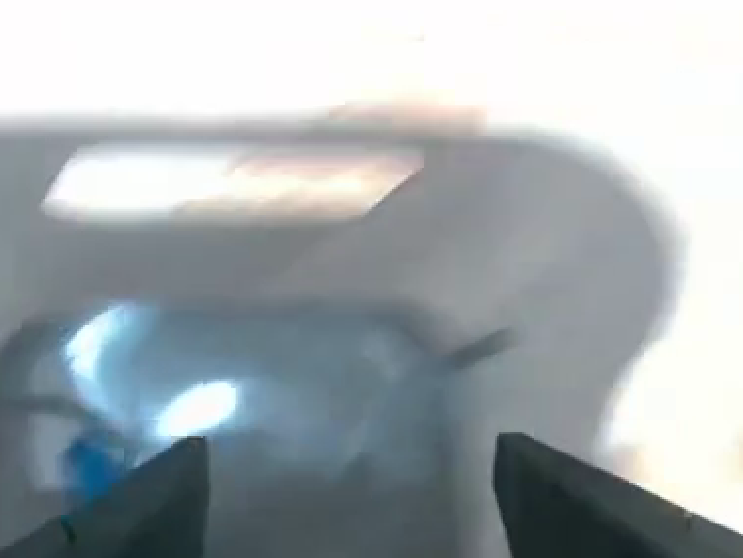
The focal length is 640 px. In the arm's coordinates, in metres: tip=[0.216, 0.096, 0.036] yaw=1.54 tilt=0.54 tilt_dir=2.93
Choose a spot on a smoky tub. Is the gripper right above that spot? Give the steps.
Smoky tub: pixel (318, 413)
Spot straight below the gripper: (318, 452)
Gap right in the picture ≈ 0.001 m
Gap up in the picture ≈ 0.010 m
Picture right, in the arm's axes = (cos(yaw), sin(yaw)) = (cos(1.54), sin(1.54)) = (0.031, 1.000)
Picture up, in the arm's axes = (-sin(yaw), cos(yaw)) = (-1.000, 0.031)
Move = gap right × picture right + gap up × picture up = 0.001 × (0.031, 1.000) + 0.010 × (-1.000, 0.031) = (-0.010, 0.001) m
Target = tip + move = (0.216, 0.096) + (-0.010, 0.001) = (0.206, 0.097) m
Distance to move = √((-0.010)² + 0.001²) = 0.010 m
Lined up (within 0.02 m)? 0.010 < 0.02, so yes
